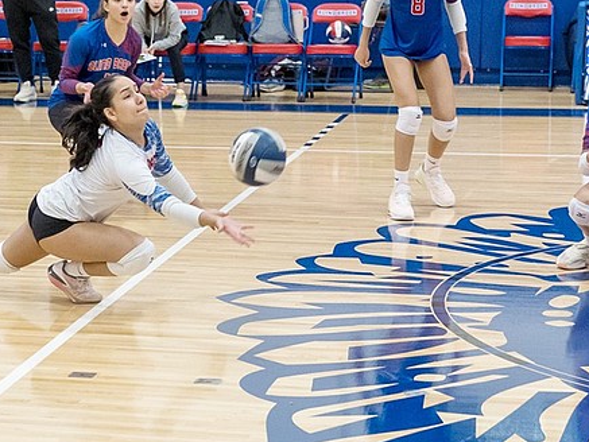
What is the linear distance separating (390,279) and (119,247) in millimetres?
1330

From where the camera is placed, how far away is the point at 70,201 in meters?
5.69

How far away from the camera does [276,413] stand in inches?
176

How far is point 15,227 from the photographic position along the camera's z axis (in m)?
7.54

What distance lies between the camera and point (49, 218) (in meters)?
5.71

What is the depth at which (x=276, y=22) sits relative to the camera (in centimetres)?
1581

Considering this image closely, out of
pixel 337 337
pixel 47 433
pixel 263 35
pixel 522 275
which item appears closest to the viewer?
pixel 47 433

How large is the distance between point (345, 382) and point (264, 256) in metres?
2.13

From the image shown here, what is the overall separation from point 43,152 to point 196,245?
12.1 feet

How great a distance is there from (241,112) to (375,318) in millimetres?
8400

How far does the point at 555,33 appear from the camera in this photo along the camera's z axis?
16660 mm

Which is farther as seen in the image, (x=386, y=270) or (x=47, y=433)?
(x=386, y=270)

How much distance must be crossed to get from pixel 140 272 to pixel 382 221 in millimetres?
1792

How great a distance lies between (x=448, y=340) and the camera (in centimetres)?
534

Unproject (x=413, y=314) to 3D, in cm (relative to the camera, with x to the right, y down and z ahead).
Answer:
(47, 37, 573)

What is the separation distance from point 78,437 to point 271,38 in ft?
38.8

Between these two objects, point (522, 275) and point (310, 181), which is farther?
point (310, 181)

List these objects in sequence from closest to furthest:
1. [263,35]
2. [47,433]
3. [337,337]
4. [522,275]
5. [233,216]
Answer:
[47,433], [337,337], [522,275], [233,216], [263,35]

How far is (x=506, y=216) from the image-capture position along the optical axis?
8.00 m

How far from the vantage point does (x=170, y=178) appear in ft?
20.5

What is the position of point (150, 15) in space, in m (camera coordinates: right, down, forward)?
(-1.03, -1.47, 10.13)

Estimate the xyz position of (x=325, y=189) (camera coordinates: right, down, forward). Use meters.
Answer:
(0.19, -0.20, 8.93)

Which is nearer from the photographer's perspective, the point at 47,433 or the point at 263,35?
the point at 47,433
